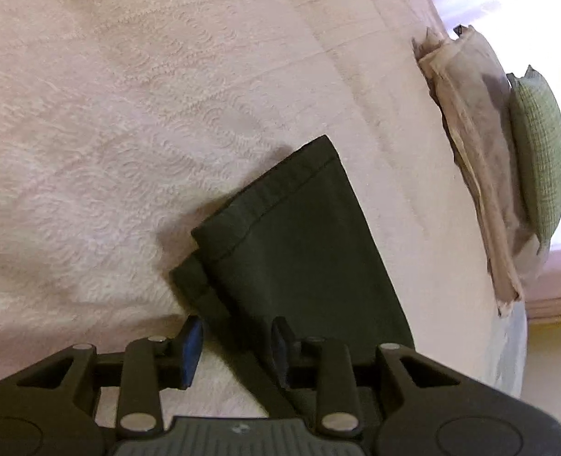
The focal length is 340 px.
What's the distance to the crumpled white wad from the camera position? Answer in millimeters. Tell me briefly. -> I can't see the crumpled white wad here.
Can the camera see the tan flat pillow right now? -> yes
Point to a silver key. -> I can't see the silver key here.
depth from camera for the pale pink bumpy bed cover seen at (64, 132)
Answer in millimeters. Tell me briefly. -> About 131 mm from the camera.
